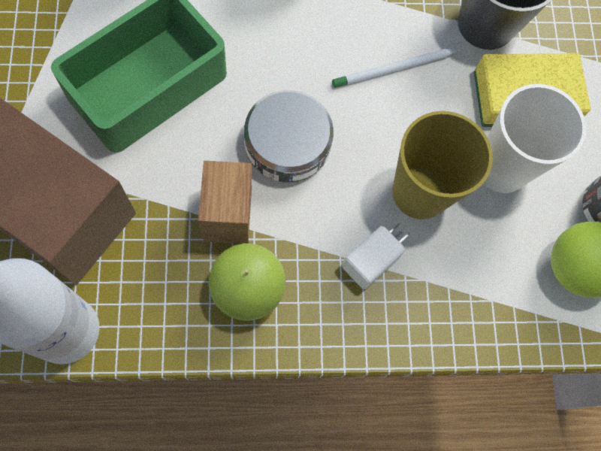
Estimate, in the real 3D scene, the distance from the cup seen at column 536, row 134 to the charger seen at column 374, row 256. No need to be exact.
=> 198 mm
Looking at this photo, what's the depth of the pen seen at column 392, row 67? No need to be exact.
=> 698 mm
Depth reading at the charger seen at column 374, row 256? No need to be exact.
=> 612 mm
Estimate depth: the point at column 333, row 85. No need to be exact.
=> 691 mm
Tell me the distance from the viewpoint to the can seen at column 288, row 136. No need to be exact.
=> 639 mm
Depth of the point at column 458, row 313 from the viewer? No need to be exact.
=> 636 mm
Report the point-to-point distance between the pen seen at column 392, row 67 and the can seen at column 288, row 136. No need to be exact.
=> 144 mm
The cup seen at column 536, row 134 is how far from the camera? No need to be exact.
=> 649 mm
